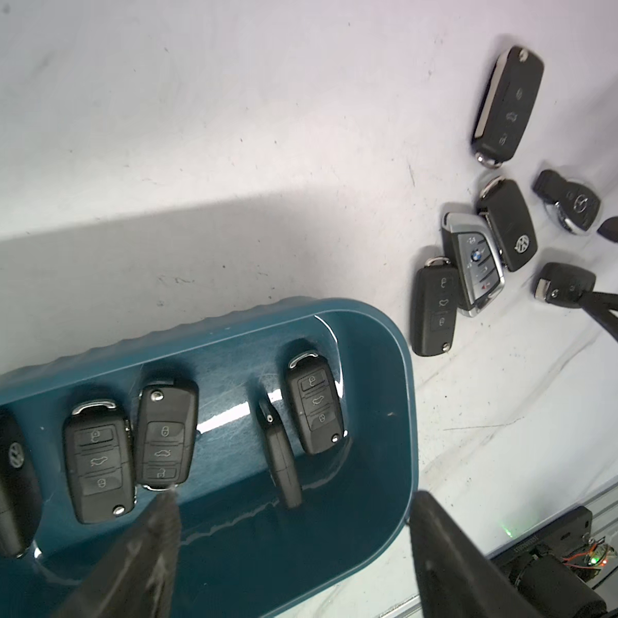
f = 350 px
**Question:** Suppose you stand behind the camera facing the same way. Which shoulder, right or left, is the car key at (95, 428) closer to?
**Answer:** Left

**Question:** Which sideways error, left or right from the camera's view, does the gripper have when the car key at (95, 428) is the reference?
**Answer:** Right

